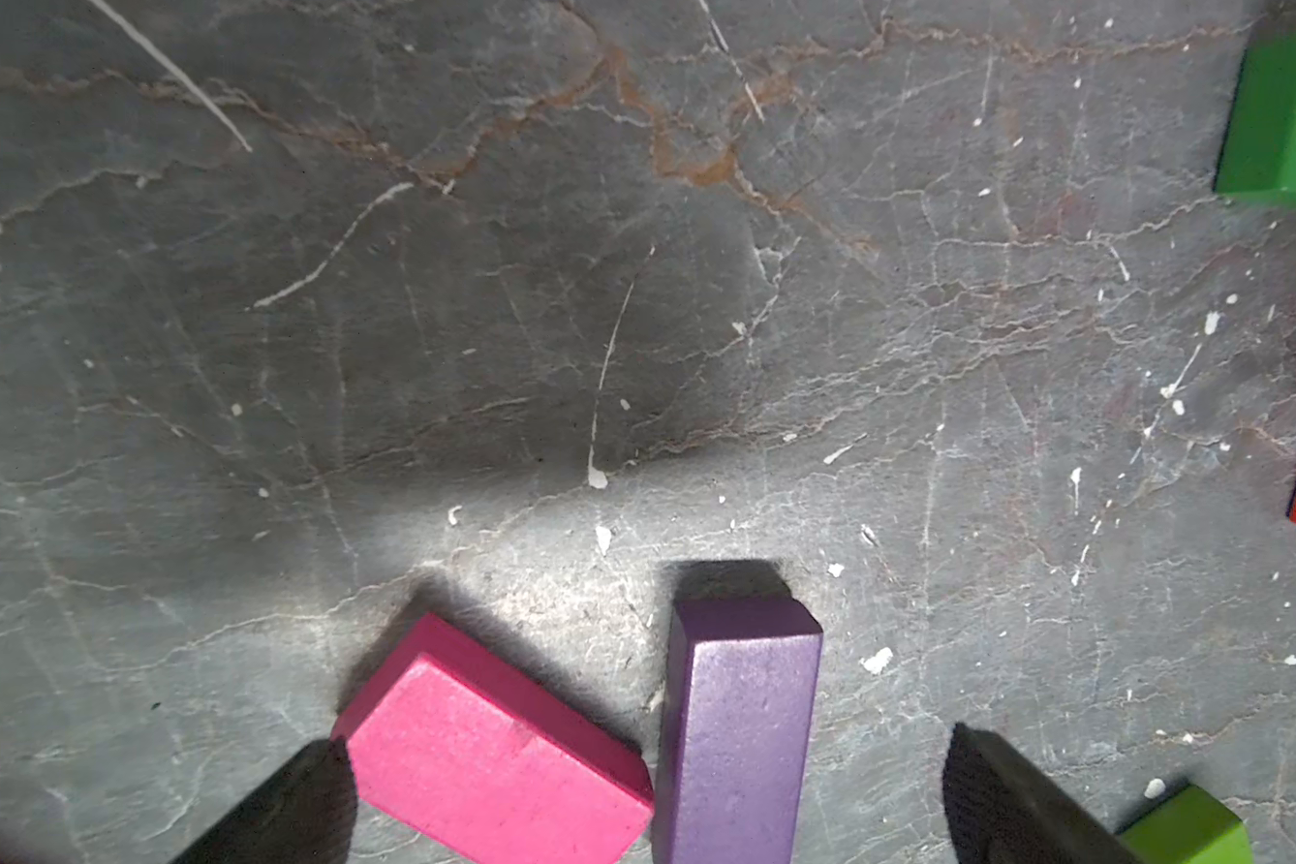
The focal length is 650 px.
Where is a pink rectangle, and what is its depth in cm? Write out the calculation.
Position in the image: (476, 756)
Edge pixels: (367, 686), (620, 855)
Size in the image = √((620 - 367)² + (855 - 686)²) = 304 px
Real size ≈ 6.1 cm
Distance = focal length × real size / size in the image = 650 × 6.1 / 304 = 13.0 cm
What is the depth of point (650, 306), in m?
0.124
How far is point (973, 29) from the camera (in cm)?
12.7
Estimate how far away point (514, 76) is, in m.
0.110
